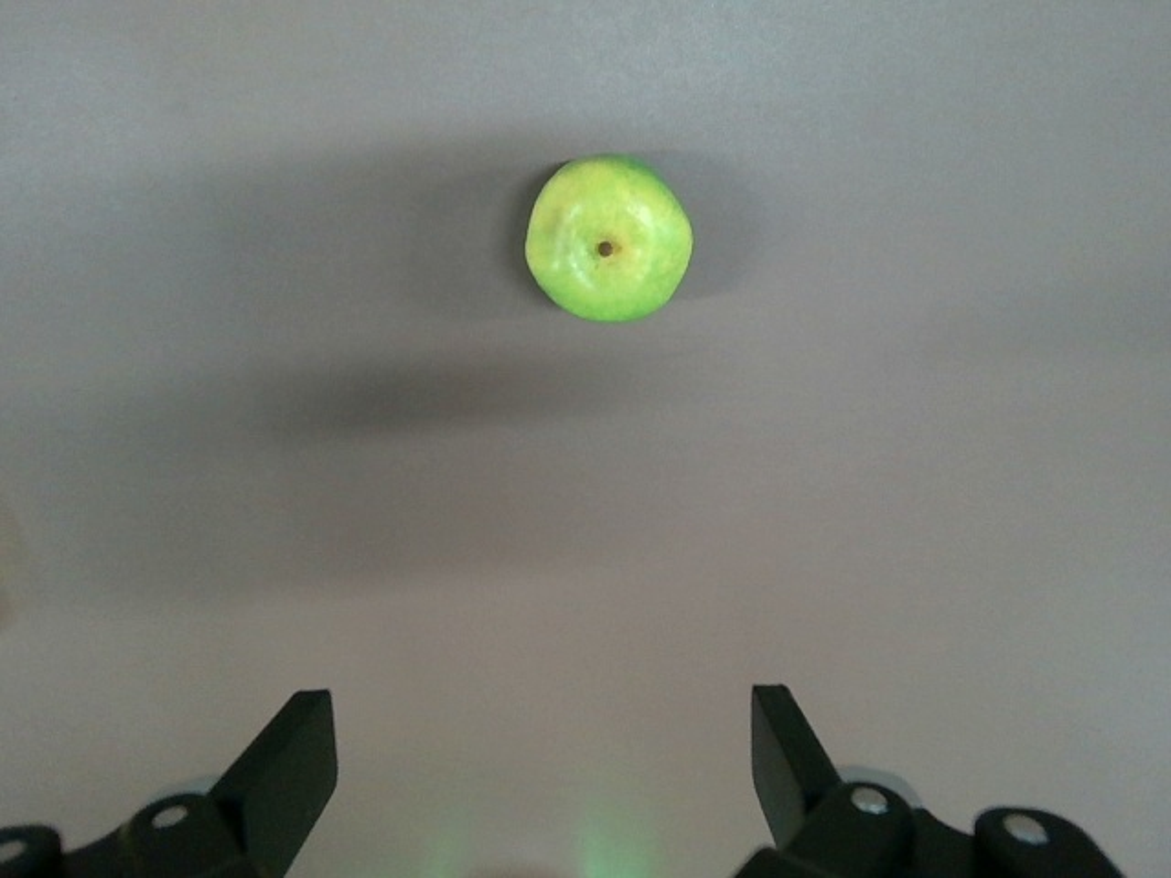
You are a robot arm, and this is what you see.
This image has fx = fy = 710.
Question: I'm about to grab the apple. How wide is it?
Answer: 78 millimeters

